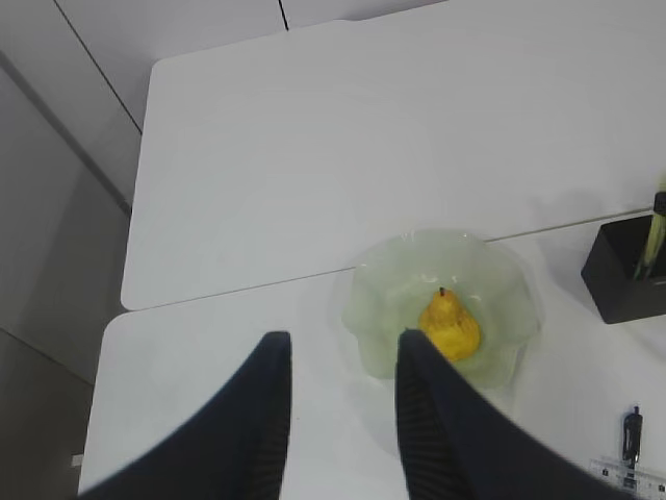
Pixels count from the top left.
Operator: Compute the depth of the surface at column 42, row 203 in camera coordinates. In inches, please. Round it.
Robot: About 46 in.
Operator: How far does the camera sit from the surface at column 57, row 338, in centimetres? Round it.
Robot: Its depth is about 124 cm.
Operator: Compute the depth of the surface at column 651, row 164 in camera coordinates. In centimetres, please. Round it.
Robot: 72 cm or so.
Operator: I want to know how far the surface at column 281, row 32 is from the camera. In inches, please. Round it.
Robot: Around 42 in.
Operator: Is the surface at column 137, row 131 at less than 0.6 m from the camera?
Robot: no
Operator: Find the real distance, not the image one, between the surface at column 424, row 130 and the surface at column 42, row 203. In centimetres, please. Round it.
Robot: approx 87 cm
